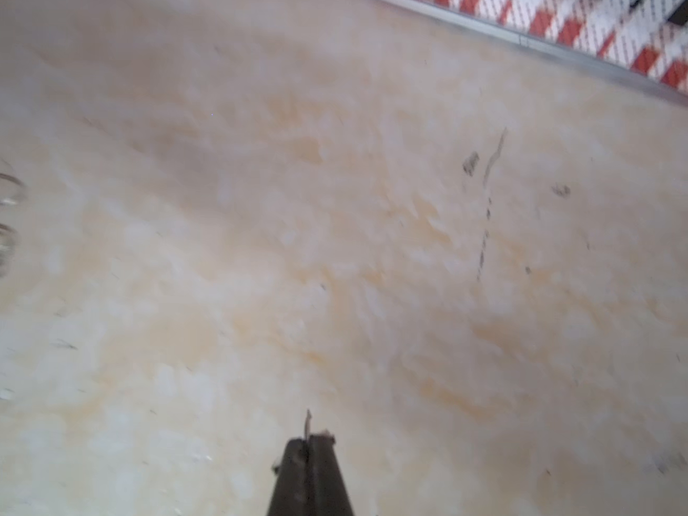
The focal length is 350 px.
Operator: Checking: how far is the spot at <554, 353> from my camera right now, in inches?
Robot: 10 in.
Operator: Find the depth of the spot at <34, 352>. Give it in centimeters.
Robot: 22 cm.
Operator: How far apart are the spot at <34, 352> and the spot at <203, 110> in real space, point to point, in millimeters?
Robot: 228 mm.
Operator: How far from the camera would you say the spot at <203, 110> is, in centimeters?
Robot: 32 cm.
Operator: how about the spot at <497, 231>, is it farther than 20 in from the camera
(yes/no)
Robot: No.
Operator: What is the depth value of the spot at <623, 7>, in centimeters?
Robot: 39 cm.
